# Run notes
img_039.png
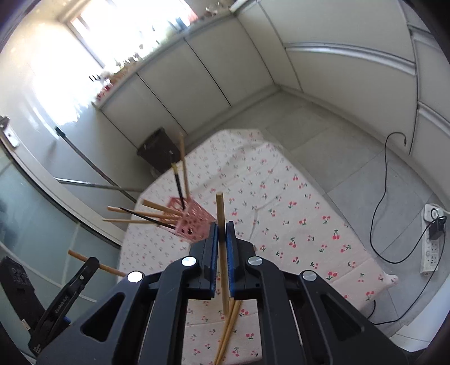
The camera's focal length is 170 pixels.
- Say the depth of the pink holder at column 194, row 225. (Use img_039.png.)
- 32.0 cm.
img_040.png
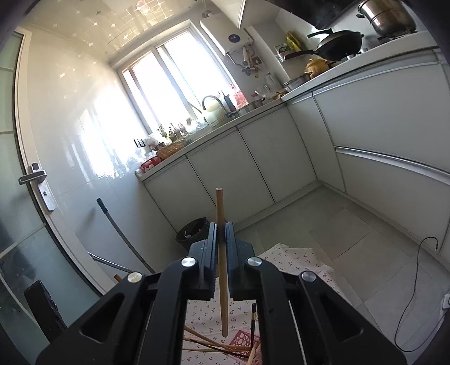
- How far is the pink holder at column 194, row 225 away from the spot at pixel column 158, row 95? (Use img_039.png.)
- 109.1 cm.
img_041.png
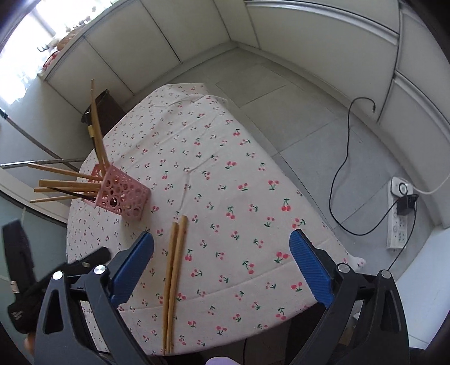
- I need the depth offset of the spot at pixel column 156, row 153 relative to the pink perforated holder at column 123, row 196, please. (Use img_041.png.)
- 9.0 cm.
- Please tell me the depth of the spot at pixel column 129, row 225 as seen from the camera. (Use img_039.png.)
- 60.3 cm.
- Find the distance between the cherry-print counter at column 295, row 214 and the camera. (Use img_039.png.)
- 29.5 cm.
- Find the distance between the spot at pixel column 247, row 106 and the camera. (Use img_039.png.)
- 125.3 cm.
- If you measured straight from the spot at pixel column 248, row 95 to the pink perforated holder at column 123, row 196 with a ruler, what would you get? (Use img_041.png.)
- 68.6 cm.
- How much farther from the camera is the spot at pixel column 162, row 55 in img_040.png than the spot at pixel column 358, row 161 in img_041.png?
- 107.3 cm.
